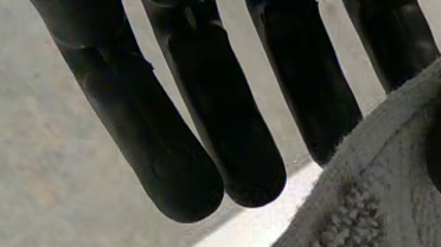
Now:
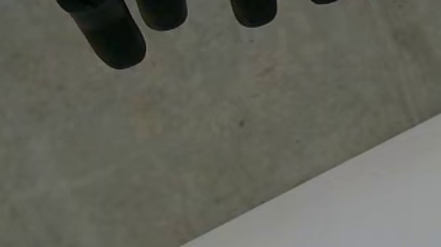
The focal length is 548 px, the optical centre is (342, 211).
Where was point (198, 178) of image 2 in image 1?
[112, 235]
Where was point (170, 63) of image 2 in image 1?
[64, 123]
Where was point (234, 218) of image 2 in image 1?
out of view
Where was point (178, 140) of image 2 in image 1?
[85, 200]
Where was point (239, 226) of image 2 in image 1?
out of view
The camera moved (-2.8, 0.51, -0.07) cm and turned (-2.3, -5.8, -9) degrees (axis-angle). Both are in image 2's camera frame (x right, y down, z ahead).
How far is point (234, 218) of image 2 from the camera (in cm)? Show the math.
Match in image 1: out of view, so can't triangulate
Estimated depth ≈ 66.7 cm
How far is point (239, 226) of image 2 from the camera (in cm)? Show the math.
Match in image 1: out of view, so can't triangulate
Estimated depth ≈ 62.5 cm
